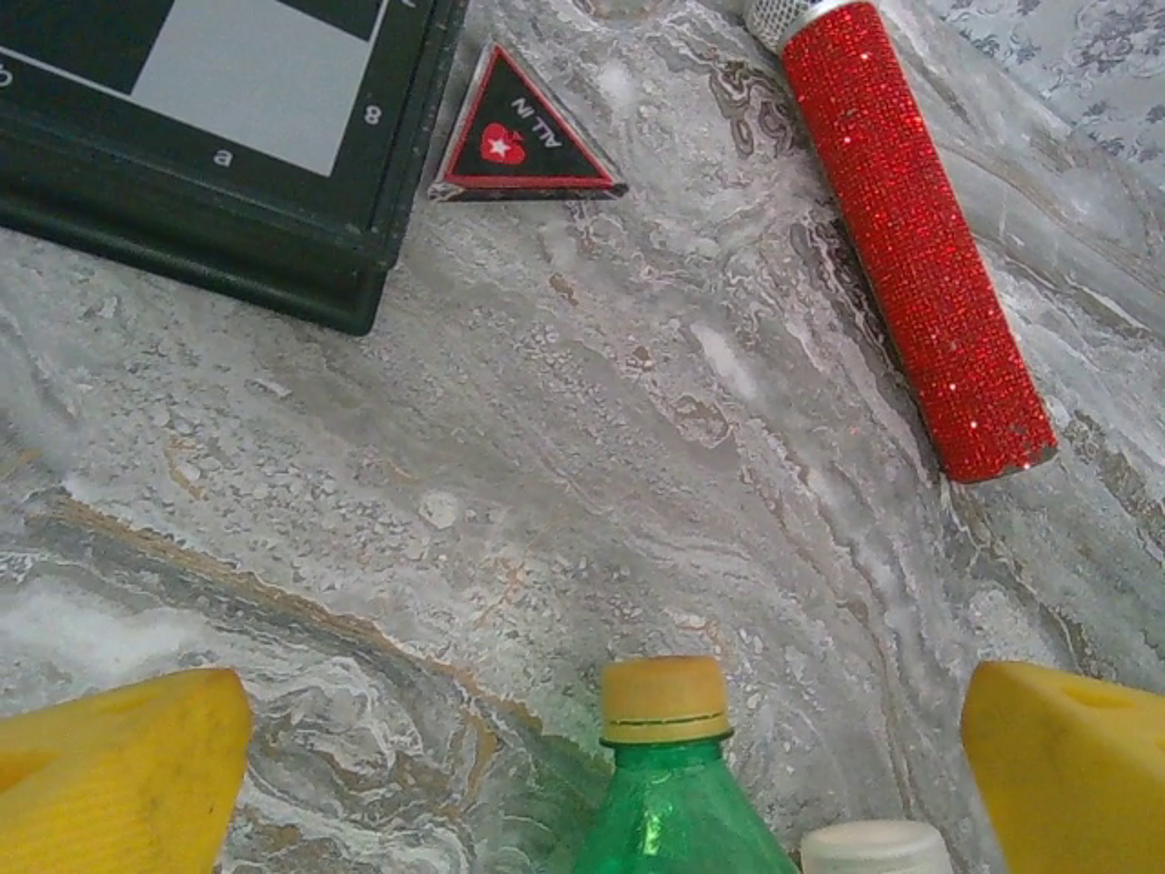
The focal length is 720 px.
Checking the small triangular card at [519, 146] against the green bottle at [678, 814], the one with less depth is the green bottle.
